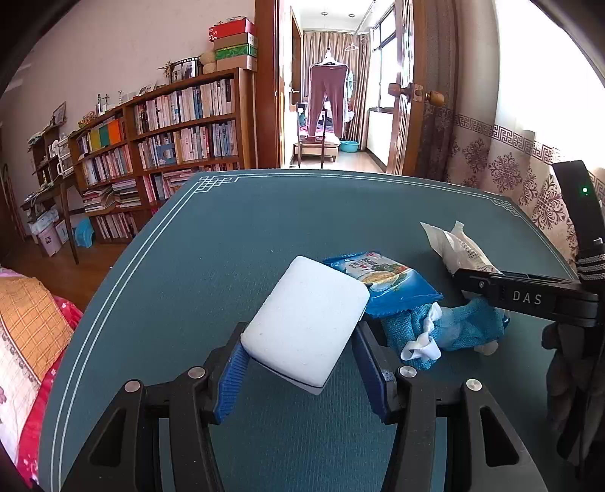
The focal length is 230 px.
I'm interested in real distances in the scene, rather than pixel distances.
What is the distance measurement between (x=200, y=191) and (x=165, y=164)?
1203 mm

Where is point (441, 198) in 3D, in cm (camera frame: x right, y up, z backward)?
(25.0, 12.4, -36.2)

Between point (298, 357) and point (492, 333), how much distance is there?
14.6 cm

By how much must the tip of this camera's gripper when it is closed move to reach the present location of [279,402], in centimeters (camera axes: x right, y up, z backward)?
(-1.6, -5.4, -0.3)

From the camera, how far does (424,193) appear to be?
369 mm

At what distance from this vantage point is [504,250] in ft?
0.841

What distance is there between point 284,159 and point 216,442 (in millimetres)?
1608

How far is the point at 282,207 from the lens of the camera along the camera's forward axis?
313 millimetres

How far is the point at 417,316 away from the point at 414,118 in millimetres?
657

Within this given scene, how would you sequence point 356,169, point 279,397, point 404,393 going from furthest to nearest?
point 356,169 > point 279,397 > point 404,393

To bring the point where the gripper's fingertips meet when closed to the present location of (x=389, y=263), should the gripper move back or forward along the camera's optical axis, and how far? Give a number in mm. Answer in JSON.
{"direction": "forward", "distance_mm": 38}

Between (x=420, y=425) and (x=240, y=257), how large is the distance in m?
0.221

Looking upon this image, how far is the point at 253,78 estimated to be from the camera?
3.244 feet

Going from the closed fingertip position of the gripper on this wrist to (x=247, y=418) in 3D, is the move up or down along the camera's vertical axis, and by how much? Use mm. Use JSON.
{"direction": "down", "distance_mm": 63}

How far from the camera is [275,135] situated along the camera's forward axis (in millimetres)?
1236

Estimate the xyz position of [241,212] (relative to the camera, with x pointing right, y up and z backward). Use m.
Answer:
(-0.087, 0.074, -0.305)

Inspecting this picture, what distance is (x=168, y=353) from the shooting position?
153 millimetres

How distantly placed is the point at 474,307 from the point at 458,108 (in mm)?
897

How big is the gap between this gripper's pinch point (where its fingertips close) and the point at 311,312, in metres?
0.027

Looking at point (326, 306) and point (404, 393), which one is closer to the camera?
point (404, 393)

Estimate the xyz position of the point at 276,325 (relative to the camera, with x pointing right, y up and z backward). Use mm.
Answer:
(-12, -26, -102)

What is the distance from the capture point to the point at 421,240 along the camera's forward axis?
0.871 ft

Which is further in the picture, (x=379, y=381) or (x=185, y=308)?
(x=185, y=308)

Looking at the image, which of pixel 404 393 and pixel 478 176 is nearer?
pixel 404 393

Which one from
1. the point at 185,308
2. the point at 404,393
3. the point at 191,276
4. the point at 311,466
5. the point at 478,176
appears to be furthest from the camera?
the point at 478,176

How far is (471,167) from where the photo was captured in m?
0.664

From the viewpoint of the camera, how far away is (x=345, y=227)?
279mm
